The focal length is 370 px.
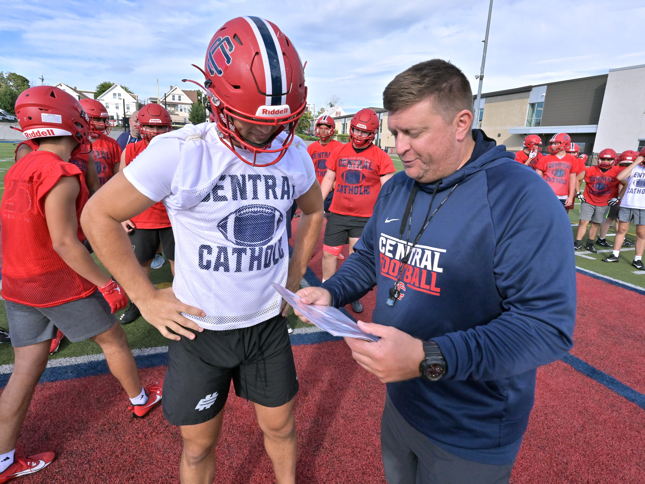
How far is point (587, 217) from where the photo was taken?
9.00m

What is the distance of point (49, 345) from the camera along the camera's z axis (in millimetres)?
2557

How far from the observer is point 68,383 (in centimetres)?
330

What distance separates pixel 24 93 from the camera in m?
2.63

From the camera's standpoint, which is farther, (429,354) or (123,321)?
(123,321)

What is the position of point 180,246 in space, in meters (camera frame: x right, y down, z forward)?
(-0.70, 0.02, 1.82)

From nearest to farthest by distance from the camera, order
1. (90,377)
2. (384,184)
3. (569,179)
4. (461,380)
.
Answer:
(461,380), (384,184), (90,377), (569,179)

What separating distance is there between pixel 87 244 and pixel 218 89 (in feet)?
17.5

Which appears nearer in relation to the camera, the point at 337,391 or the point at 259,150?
the point at 259,150

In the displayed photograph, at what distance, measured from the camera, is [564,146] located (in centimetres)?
829

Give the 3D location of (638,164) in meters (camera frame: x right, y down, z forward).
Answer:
(6.58, -1.61, 7.68)

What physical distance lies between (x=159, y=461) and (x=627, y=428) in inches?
147

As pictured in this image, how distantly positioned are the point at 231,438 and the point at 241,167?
7.11 feet

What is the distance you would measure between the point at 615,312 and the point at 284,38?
6.08 m

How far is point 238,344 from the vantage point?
1911 millimetres

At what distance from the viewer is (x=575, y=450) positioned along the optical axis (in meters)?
2.85

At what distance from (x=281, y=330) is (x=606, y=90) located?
136ft

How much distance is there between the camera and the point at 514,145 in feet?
144

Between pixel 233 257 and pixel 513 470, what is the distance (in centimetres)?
253

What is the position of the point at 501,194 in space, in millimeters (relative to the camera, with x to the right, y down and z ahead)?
(664, -175, 1370)

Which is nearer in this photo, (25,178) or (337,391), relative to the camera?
(25,178)

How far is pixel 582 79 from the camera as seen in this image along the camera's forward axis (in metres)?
36.5

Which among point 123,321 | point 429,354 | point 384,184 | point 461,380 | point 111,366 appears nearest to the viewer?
point 429,354
